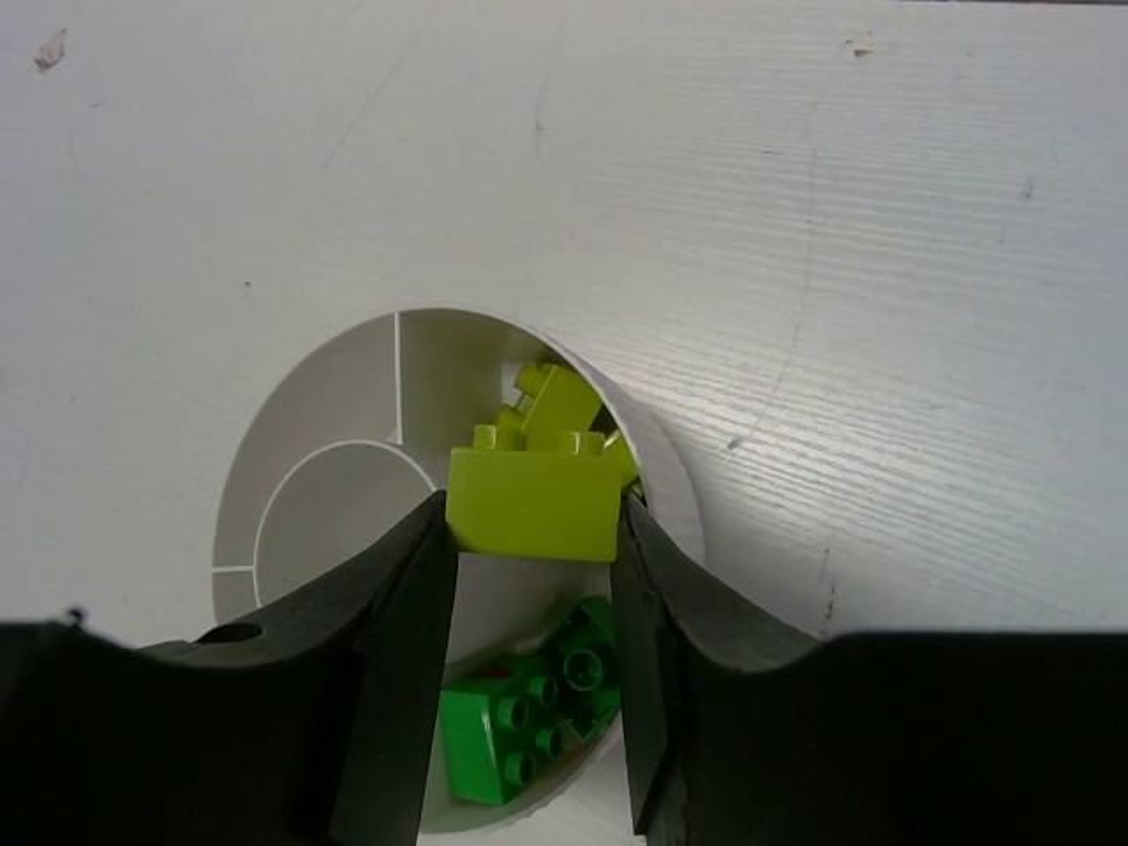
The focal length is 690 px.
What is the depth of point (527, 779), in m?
0.191
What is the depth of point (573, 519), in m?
0.129
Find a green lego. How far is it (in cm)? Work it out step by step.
Position in the image: (519, 503)
Opposite edges: (447, 487), (620, 499)
Apparent span = sqrt((620 - 447)^2 + (499 - 487)^2) = 173 px
Real span ≈ 3.2 cm
Distance from the camera = focal length * real span / apparent span = 690 * 3.2 / 173 = 12.8 cm
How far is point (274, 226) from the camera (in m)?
0.360
